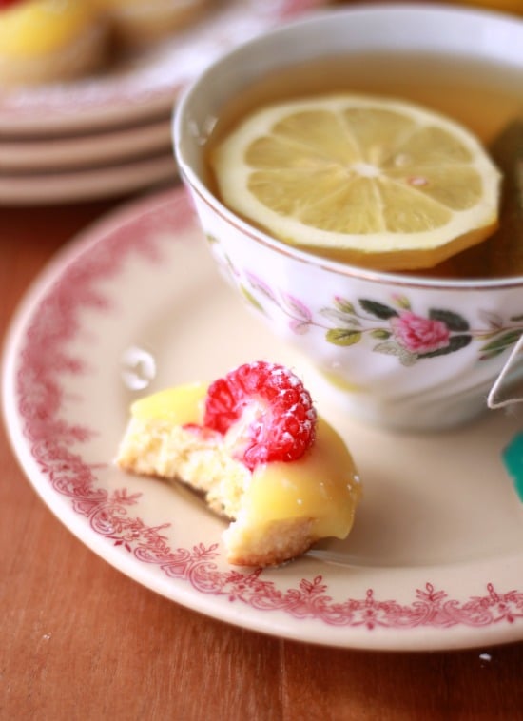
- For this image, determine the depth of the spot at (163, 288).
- 295 millimeters
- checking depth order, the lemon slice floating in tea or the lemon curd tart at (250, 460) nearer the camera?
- the lemon curd tart
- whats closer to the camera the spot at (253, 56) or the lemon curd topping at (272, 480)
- the lemon curd topping at (272, 480)
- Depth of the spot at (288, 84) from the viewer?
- 296 millimeters
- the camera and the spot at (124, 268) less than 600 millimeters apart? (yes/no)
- yes
